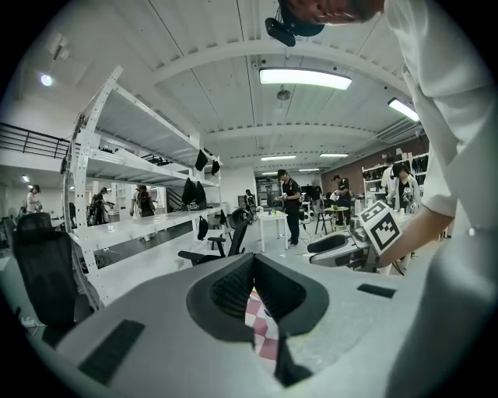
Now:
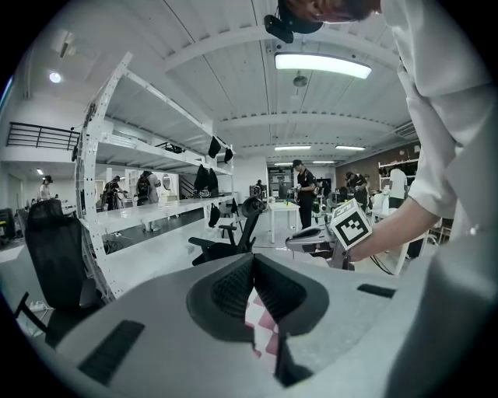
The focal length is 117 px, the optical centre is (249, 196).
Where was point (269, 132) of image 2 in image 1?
[255, 143]
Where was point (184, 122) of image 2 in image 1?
[172, 136]
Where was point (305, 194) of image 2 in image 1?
[291, 203]
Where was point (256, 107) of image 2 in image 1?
[242, 120]
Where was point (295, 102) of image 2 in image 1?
[279, 114]
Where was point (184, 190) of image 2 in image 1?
[172, 202]
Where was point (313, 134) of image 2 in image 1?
[297, 143]
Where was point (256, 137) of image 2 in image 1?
[243, 148]
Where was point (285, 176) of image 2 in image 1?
[272, 184]
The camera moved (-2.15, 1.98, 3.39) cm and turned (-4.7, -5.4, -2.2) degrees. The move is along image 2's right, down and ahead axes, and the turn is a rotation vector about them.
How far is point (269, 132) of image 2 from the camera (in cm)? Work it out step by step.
In image 1: (255, 143)
Lens distortion: too large to triangulate
Depth ~ 324.2 cm
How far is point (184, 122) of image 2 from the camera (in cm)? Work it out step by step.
In image 1: (172, 136)
Lens distortion: too large to triangulate
Depth ~ 94.5 cm
